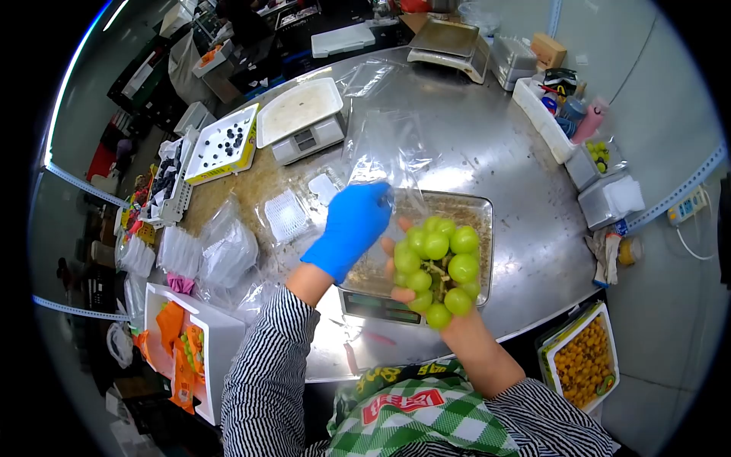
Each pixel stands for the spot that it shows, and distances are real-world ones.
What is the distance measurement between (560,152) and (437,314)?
2.329ft

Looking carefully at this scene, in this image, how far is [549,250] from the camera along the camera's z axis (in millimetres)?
539

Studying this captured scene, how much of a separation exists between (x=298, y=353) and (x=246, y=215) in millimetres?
639

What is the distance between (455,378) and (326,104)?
81.6 centimetres

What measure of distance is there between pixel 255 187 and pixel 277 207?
0.547 feet

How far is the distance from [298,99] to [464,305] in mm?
796

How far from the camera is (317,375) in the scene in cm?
55.0

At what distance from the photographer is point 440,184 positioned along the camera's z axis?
0.64 meters

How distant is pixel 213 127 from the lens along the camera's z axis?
0.88 metres

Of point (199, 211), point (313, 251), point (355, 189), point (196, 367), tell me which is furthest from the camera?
point (199, 211)

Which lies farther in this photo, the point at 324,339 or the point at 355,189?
the point at 324,339

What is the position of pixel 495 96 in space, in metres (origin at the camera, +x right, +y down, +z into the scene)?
(0.440, -0.521, 0.715)

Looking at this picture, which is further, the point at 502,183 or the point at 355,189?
the point at 502,183

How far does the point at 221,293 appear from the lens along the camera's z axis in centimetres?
66.0

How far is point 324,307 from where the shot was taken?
0.60m

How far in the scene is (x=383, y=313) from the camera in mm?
539

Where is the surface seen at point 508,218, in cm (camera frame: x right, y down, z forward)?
(35.8, -3.5, 58.8)

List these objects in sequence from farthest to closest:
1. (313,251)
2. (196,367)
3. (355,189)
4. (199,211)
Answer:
(199,211) > (196,367) > (355,189) > (313,251)

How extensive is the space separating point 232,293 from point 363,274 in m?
0.50

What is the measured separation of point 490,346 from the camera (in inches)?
11.03

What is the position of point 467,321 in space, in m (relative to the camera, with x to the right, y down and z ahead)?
(0.112, 0.118, 0.274)

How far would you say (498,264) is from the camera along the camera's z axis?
559 millimetres

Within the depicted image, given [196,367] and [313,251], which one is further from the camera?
[196,367]
